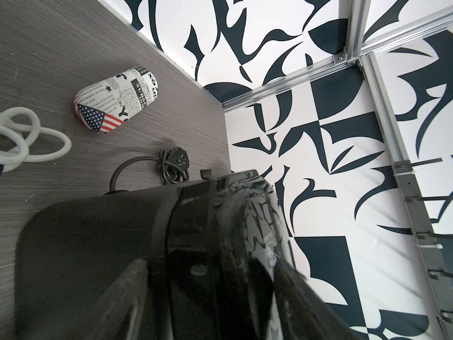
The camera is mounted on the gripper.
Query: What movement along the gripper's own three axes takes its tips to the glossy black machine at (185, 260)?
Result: Left 0.9 cm; up 1.1 cm; back 0.3 cm
